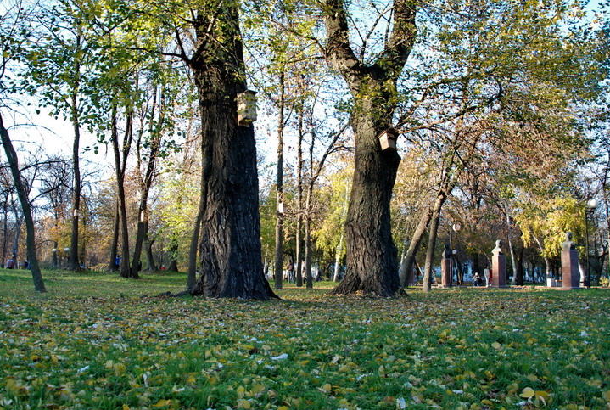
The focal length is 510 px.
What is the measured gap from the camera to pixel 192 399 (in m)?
3.33

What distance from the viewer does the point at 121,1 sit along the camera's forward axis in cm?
993

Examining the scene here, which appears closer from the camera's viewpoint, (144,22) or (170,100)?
(144,22)

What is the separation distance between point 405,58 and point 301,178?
11865 millimetres

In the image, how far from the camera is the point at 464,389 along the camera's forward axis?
3.79m

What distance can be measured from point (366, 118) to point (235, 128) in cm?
347

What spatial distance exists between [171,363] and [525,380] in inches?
110

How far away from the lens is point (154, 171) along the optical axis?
28.1m

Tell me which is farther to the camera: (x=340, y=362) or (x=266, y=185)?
(x=266, y=185)

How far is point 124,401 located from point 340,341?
9.43 ft

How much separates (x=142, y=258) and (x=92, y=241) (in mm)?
13333

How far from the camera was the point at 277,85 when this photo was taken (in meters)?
12.3

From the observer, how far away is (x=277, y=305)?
1040cm

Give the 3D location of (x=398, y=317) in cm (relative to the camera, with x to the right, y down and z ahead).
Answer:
(149, 180, 815)

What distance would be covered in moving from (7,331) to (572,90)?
1192 cm

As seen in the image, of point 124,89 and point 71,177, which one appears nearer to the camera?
point 124,89

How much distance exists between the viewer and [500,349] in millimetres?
5026

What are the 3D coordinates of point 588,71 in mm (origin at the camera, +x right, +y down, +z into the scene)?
(6193, -2912, 11082)

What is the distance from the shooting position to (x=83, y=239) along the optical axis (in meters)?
43.5

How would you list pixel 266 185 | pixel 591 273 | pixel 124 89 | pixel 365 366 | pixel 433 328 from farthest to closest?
pixel 591 273 > pixel 266 185 > pixel 124 89 > pixel 433 328 > pixel 365 366

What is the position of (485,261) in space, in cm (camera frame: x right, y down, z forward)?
(2099, 650, 5920)

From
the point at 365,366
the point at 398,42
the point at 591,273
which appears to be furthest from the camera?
the point at 591,273

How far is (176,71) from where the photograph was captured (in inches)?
468
